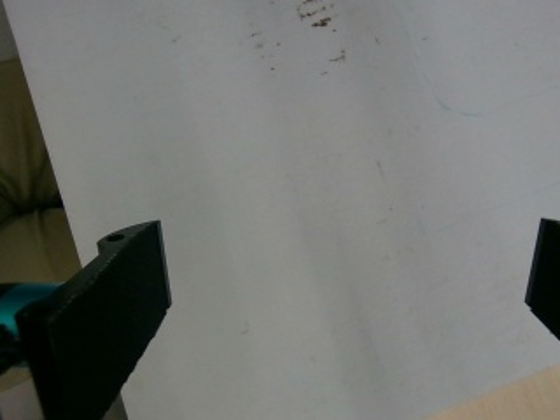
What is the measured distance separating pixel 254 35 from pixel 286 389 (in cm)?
26.9

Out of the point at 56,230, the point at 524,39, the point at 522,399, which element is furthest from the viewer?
the point at 56,230

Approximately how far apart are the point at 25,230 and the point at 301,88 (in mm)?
329

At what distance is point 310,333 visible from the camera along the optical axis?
0.274 metres

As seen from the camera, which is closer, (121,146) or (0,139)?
(121,146)

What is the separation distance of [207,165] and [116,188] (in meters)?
0.070

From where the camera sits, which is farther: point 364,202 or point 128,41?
point 128,41

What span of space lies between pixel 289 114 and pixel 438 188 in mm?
126

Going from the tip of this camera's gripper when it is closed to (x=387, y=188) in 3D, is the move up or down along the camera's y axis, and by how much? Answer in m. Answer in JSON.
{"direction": "up", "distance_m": 0.025}

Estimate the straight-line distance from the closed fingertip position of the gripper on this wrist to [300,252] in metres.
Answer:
0.171

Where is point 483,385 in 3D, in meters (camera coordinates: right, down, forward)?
(0.148, 0.128, 0.264)

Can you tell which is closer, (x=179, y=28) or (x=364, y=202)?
(x=364, y=202)

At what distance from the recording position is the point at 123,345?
81 mm

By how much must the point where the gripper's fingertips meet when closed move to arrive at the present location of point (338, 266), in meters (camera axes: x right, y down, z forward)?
(0.027, 0.033, 0.167)

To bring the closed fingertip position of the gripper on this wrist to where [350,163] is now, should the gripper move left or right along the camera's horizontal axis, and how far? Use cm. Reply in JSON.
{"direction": "right", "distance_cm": 3.8}

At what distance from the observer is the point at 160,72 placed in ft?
0.989

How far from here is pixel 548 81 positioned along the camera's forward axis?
0.936 ft

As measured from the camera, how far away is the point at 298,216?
0.284 m

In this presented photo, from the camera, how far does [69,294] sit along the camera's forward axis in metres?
0.067

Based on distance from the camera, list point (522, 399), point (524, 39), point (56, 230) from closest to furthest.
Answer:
point (522, 399) < point (524, 39) < point (56, 230)

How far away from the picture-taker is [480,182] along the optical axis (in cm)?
27.9

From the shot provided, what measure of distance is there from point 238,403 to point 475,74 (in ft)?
1.005

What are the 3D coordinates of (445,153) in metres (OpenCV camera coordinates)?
(0.127, -0.044, 0.283)

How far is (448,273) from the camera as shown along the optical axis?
0.273 metres

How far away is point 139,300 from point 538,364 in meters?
0.297

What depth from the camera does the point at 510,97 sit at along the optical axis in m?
0.285

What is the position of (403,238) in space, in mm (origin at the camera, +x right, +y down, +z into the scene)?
(92, 22, 278)
